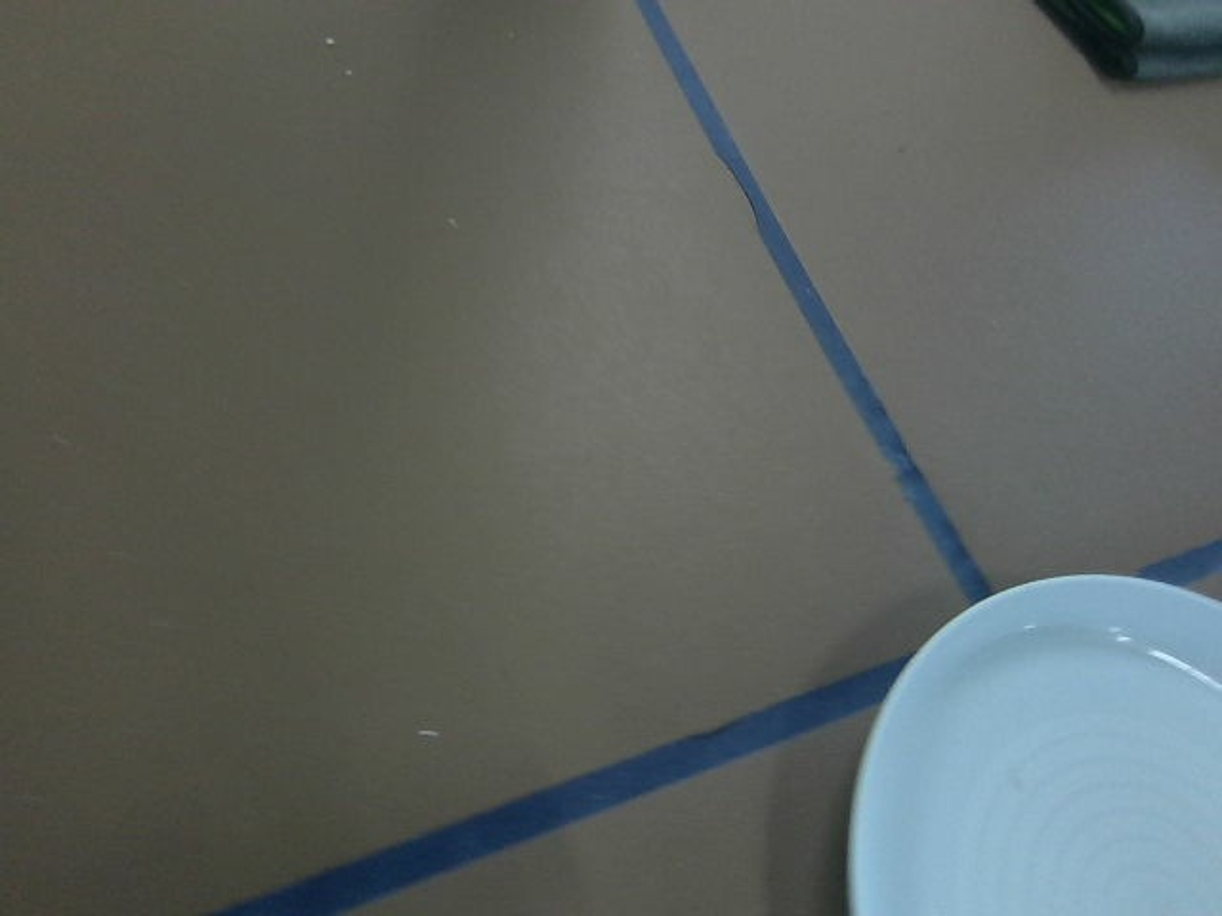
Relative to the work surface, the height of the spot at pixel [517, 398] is 0 inches.
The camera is 9 inches above the work surface.
